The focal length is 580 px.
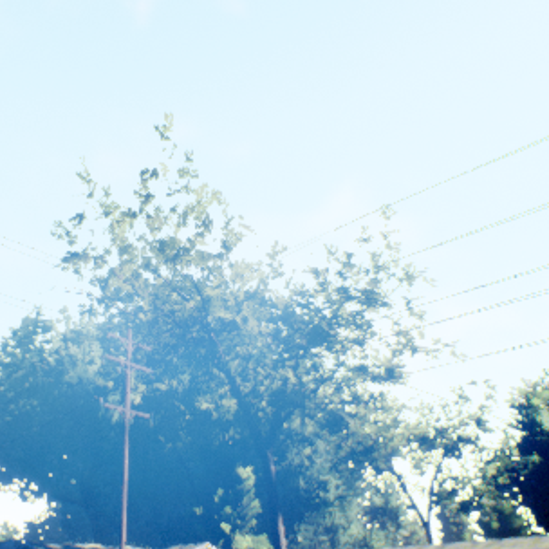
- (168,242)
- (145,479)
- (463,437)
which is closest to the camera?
(168,242)

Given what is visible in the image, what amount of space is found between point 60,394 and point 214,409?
22.8 meters

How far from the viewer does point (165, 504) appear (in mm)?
59763

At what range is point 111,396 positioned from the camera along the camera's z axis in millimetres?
54856

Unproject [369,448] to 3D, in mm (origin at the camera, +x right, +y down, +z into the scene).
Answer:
(7674, 15620, 51328)

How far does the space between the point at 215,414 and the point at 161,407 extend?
24.6 feet

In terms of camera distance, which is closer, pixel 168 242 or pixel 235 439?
pixel 168 242

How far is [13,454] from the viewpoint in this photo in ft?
200

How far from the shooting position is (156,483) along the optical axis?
198 ft

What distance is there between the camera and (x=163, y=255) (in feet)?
108

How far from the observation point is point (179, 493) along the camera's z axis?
192ft

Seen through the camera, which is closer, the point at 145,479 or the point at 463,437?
the point at 463,437

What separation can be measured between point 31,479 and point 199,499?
17.7 m

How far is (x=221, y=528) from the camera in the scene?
55.4 metres

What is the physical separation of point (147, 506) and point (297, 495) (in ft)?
57.2

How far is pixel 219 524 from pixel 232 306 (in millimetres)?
27947

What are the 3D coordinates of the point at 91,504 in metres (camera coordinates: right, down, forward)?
(-21.59, 27.20, 63.15)

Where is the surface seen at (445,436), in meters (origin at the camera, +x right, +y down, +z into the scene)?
(14.40, 14.77, 53.22)

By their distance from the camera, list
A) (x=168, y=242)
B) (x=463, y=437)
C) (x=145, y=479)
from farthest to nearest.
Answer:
(x=145, y=479) → (x=463, y=437) → (x=168, y=242)

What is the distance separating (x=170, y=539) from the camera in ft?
193

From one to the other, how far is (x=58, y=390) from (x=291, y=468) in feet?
92.8

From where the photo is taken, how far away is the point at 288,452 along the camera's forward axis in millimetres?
65996
